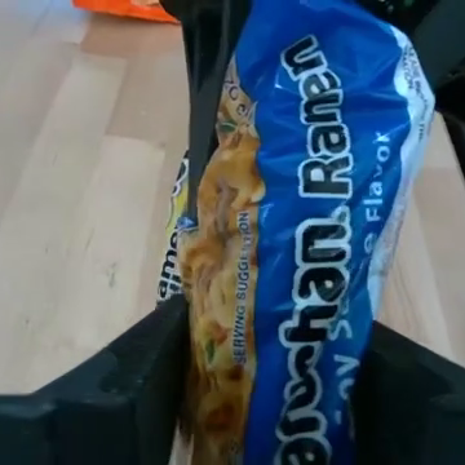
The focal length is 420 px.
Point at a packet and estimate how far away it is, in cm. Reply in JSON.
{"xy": [326, 107], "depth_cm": 7.6}
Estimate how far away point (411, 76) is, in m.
0.075
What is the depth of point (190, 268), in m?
0.098
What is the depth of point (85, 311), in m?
0.242
